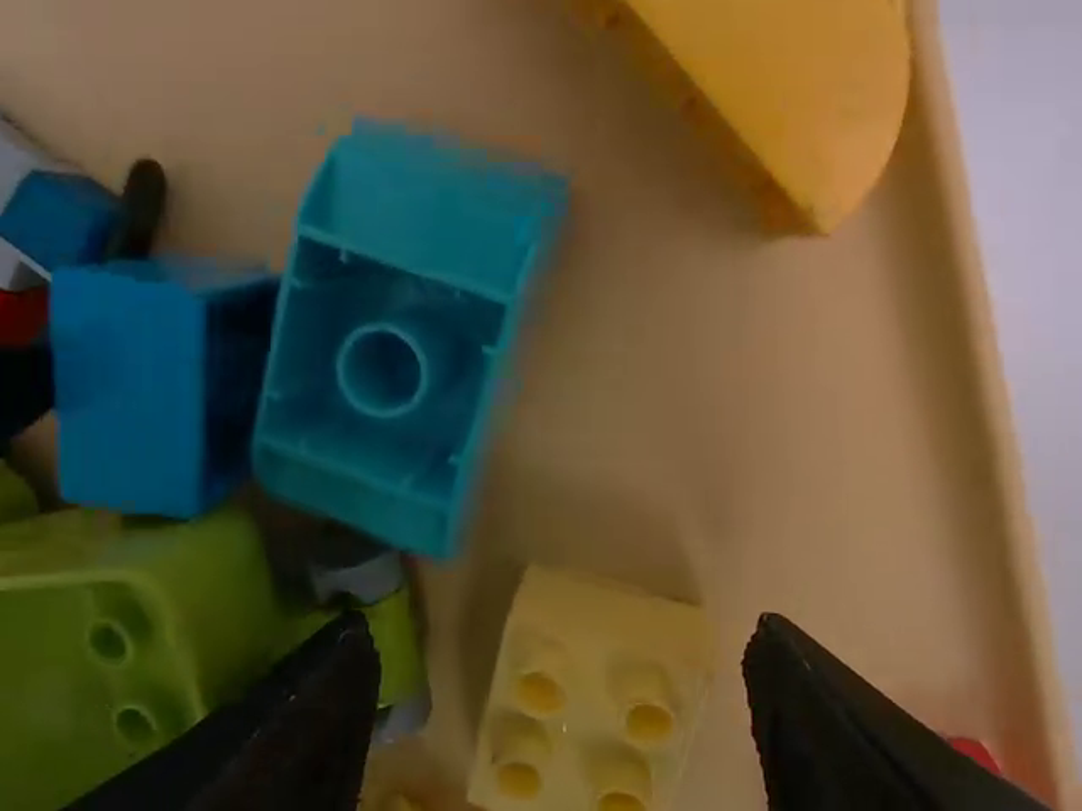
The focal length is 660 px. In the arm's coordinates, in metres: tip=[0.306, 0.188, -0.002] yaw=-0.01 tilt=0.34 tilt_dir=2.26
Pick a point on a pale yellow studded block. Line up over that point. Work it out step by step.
Pale yellow studded block: at (584, 702)
Spot straight below the gripper: (564, 638)
Error right in the picture ≈ 0.003 m
Error up in the picture ≈ -0.010 m
Picture right, in the arm's axes = (cos(yaw), sin(yaw)) = (cos(-0.01), sin(-0.01)) = (1.000, -0.010)
Picture up, in the arm's axes = (-sin(yaw), cos(yaw)) = (0.010, 1.000)
Move = error right × picture right + error up × picture up = 0.003 × (1.000, -0.010) + (-0.010) × (0.010, 1.000) = (0.003, -0.010) m
Target = tip + move = (0.306, 0.188) + (0.003, -0.010) = (0.309, 0.178) m
Length of the move = √(0.003² + (-0.010)²) = 0.010 m
Lined up before the move (within 0.02 m)? 0.010 < 0.02, so yes
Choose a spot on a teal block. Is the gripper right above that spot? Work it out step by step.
Teal block: at (398, 330)
Spot straight below the gripper: (564, 638)
Error right in the picture ≈ -0.021 m
Error up in the picture ≈ 0.046 m
Picture right, in the arm's axes = (cos(yaw), sin(yaw)) = (cos(-0.01), sin(-0.01)) = (1.000, -0.010)
Picture up, in the arm's axes = (-sin(yaw), cos(yaw)) = (0.010, 1.000)
Move = error right × picture right + error up × picture up = -0.021 × (1.000, -0.010) + 0.046 × (0.010, 1.000) = (-0.021, 0.046) m
Target = tip + move = (0.306, 0.188) + (-0.021, 0.046) = (0.285, 0.234) m
Length of the move = √((-0.021)² + 0.046²) = 0.051 m
Lined up (within 0.02 m)? 0.051 ≥ 0.02, so no
